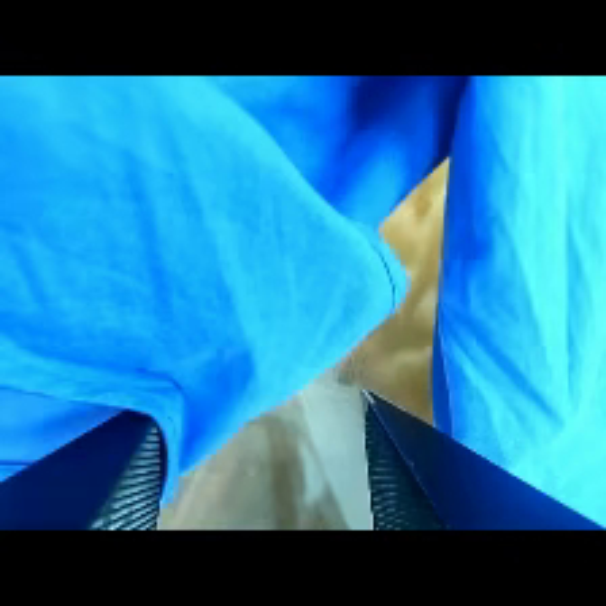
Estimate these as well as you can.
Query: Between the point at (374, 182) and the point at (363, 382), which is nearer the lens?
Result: Should be the point at (374, 182).
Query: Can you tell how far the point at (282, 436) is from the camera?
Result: 19.2 centimetres.
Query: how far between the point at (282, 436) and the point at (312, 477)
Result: Roughly 2.0 centimetres.
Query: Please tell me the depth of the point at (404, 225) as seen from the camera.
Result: Its depth is about 18.2 centimetres.
